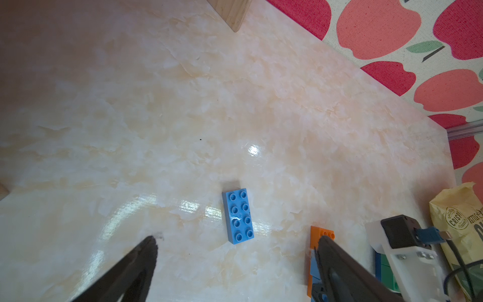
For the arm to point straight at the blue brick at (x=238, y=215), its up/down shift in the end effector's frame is 9.3 cm down.
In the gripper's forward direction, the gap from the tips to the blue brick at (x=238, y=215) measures 10.4 cm.
